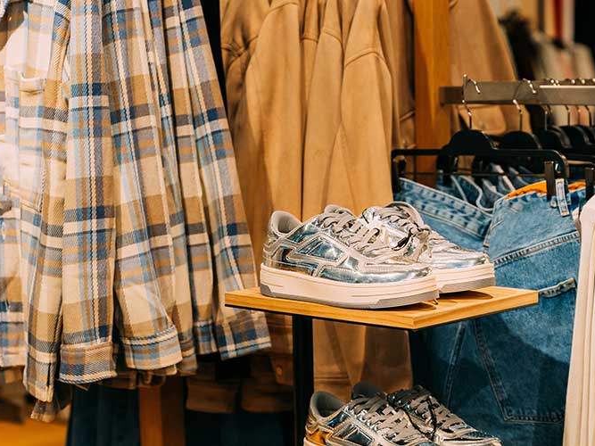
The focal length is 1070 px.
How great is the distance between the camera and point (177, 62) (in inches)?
79.7

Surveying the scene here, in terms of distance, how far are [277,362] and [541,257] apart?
571mm

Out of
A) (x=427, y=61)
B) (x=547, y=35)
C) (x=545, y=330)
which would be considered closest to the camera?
(x=545, y=330)

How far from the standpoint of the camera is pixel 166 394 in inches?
89.5

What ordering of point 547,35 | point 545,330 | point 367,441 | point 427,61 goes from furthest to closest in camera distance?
point 547,35 → point 427,61 → point 545,330 → point 367,441

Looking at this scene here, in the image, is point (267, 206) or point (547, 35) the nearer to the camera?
point (267, 206)

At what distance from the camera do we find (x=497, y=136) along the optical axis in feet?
8.30

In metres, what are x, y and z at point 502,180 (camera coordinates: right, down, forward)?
(0.44, -0.09, 2.28)

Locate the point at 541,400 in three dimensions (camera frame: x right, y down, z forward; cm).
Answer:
(46, 33, 200)

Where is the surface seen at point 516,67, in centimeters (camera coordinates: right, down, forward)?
(73, -52, 353)

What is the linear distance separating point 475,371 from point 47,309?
815 millimetres

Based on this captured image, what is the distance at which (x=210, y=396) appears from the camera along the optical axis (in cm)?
226

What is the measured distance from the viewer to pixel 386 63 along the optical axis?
2.21 metres

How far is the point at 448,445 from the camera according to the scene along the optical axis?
5.50ft

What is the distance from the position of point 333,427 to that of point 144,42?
777mm

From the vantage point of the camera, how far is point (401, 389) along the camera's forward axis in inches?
75.4

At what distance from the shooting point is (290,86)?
2.19 meters

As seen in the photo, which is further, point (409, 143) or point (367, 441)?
point (409, 143)

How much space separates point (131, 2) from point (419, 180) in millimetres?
746

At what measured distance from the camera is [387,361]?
2.10 metres

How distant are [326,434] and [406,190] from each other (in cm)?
67

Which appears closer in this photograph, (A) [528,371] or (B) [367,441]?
(B) [367,441]

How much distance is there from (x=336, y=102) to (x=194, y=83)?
0.31 m
